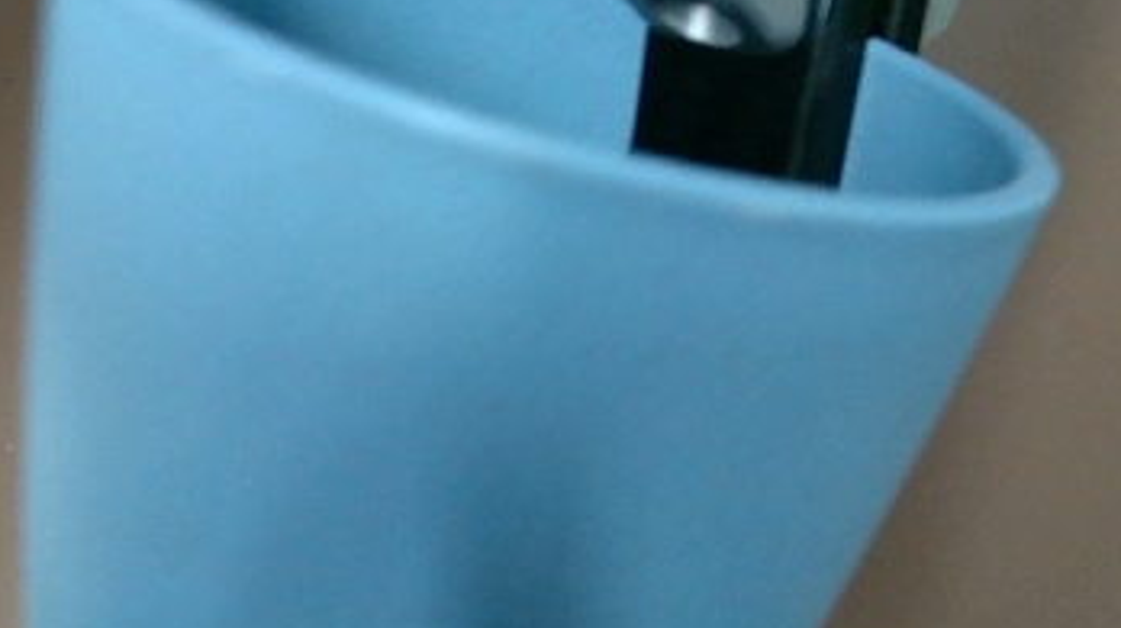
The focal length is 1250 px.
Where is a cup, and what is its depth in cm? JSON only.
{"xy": [471, 439], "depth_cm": 10.0}
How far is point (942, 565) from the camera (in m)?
0.445
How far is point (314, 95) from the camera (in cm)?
9.0
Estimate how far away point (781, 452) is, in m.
0.105
